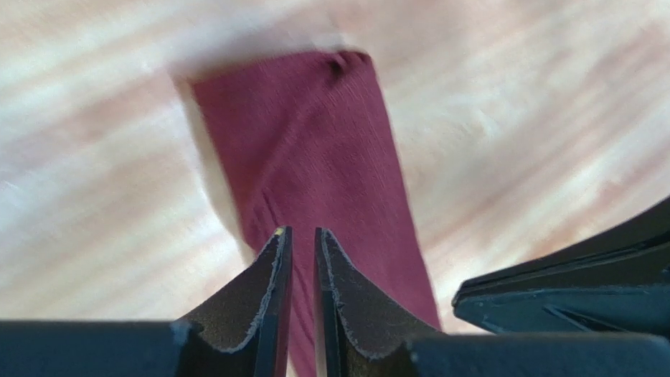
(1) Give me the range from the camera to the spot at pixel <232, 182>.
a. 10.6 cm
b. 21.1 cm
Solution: b
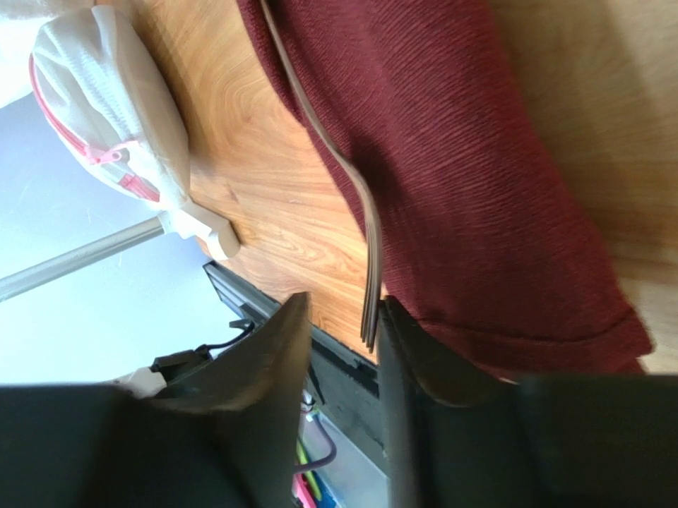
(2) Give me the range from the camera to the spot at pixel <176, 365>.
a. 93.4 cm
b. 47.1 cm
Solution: b
